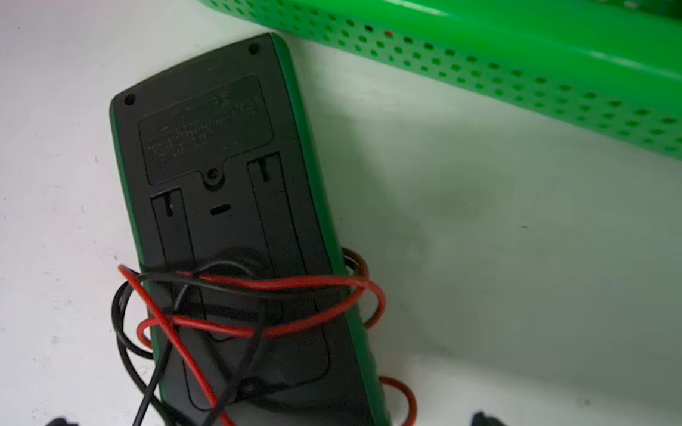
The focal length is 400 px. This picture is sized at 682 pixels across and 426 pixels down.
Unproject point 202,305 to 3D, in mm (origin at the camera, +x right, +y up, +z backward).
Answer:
(-54, -33, -147)

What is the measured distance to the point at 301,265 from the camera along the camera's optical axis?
149 mm

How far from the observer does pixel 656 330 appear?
0.565 feet

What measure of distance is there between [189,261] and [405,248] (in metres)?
0.091

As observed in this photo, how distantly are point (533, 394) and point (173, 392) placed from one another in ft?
0.449

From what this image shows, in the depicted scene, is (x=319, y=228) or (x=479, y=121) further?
(x=479, y=121)

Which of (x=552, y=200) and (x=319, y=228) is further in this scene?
(x=552, y=200)

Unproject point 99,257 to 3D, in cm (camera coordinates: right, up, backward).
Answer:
(-12.3, -2.1, -18.6)

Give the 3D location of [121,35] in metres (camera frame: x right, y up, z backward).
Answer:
(-0.122, 0.092, -0.204)

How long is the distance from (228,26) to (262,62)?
51 millimetres

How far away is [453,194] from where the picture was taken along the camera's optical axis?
0.183 meters

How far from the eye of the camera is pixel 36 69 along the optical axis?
203mm

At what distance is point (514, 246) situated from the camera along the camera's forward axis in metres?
0.179

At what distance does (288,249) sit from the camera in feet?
0.496

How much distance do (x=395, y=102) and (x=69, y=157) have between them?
0.562 ft

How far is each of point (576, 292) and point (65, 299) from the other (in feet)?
0.749

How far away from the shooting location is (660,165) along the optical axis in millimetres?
182

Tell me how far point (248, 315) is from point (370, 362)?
0.151 ft

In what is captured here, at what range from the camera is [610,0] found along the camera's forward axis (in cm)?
18.9

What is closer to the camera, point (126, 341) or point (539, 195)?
point (126, 341)

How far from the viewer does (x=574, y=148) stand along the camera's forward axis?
184 mm
